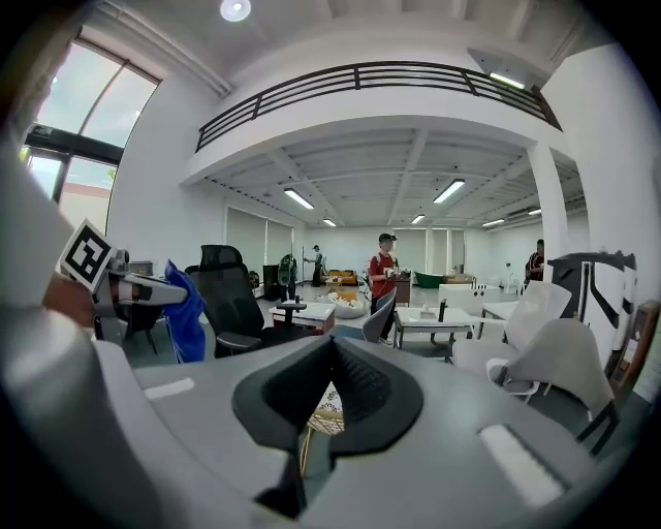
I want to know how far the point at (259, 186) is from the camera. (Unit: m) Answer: 3.15
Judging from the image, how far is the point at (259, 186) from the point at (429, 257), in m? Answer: 5.49
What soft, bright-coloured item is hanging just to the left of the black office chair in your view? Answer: A blue piece of fabric is hanging next to the black office chair.
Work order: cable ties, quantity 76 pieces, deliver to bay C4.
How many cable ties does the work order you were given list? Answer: The work order lists 76 pieces.
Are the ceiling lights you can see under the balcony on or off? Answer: The ceiling lights under the balcony are on.
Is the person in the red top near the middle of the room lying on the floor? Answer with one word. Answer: No
